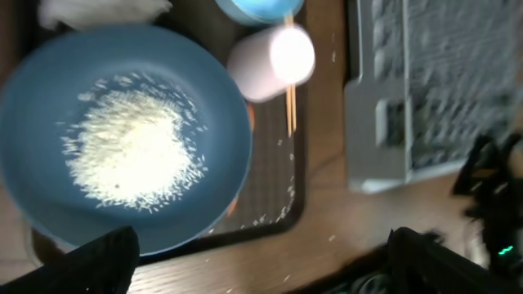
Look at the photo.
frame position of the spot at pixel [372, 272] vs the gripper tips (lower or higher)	lower
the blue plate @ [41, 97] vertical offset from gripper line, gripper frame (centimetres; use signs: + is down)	-1.3
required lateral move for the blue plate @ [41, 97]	left
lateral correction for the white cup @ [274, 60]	right
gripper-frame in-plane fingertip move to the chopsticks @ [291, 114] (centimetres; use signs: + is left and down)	-3.8, 4.7
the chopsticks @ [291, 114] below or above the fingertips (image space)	above
